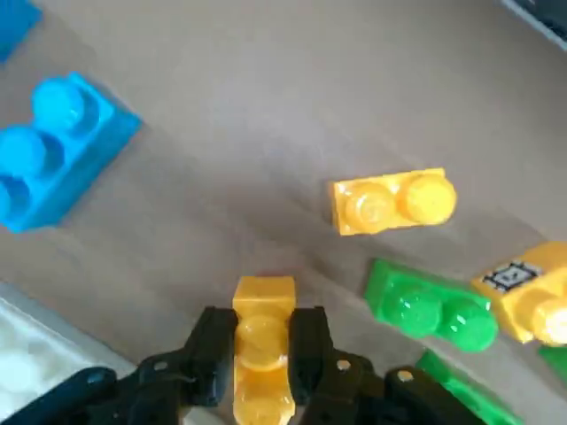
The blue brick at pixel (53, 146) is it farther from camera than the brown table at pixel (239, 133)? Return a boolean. False
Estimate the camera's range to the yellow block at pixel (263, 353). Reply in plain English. The yellow block at pixel (263, 353) is at a depth of 13.5 centimeters.
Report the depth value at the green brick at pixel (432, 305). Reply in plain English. From where the picture was taken, the green brick at pixel (432, 305) is about 18.2 centimeters away.
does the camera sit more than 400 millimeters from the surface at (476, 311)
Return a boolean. False
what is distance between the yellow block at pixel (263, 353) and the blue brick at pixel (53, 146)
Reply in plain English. Measured in 3D, the distance from the yellow block at pixel (263, 353) to the blue brick at pixel (53, 146) is 15.5 centimeters.
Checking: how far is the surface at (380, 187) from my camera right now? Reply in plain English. In this image, the depth of the surface at (380, 187) is roughly 17.8 centimeters.
